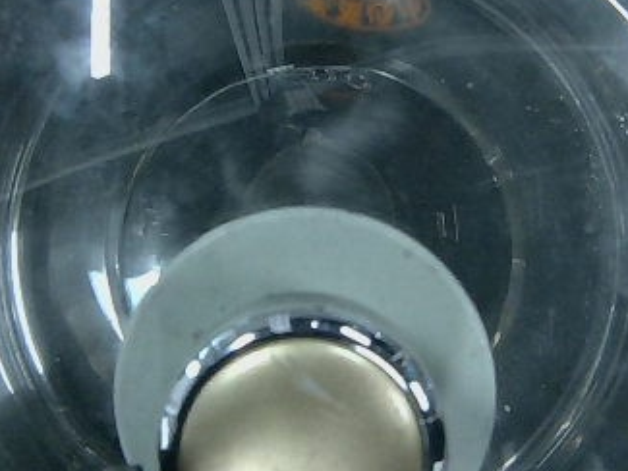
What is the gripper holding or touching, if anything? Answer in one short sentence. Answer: No gripper fingers are in view, so I can't see it holding or touching anything.
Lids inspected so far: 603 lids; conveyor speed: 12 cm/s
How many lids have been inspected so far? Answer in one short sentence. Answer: 603 lids have been inspected so far.
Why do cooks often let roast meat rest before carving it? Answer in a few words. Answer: So it keeps more juices.
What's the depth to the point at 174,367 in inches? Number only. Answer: 6.2
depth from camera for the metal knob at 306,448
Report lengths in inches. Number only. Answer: 5.5
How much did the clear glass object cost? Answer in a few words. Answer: Can't tell from the photo.
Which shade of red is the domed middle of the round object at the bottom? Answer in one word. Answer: Gold
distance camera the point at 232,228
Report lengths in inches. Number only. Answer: 6.2
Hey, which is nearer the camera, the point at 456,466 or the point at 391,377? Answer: point at 391,377
